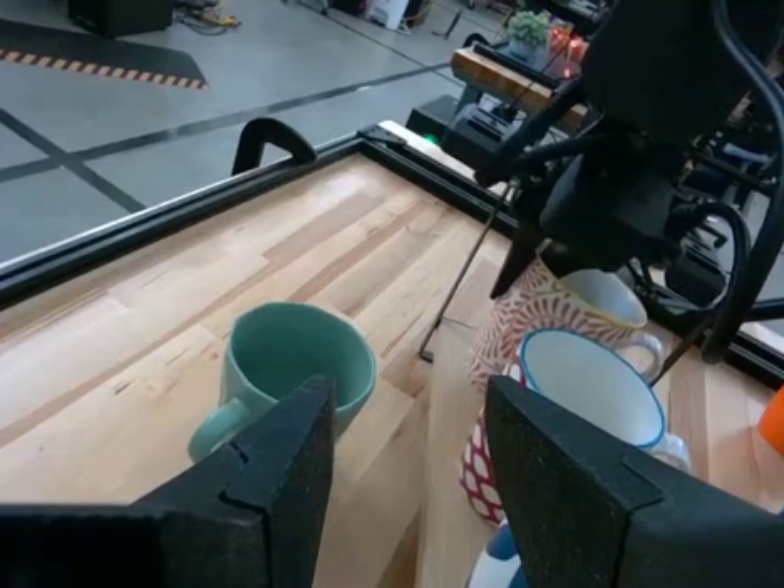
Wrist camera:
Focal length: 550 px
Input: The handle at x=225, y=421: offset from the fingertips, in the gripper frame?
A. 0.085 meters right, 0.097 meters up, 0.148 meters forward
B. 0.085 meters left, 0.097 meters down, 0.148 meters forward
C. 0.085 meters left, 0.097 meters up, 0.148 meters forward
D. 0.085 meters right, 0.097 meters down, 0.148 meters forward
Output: B
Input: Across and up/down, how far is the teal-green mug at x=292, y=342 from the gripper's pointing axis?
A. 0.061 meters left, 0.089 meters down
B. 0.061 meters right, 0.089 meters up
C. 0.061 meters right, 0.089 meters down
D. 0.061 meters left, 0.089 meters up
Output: A
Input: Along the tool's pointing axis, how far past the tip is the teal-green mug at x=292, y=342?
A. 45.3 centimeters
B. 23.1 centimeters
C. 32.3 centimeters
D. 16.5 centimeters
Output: B
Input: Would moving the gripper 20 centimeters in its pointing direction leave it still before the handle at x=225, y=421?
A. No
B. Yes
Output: A
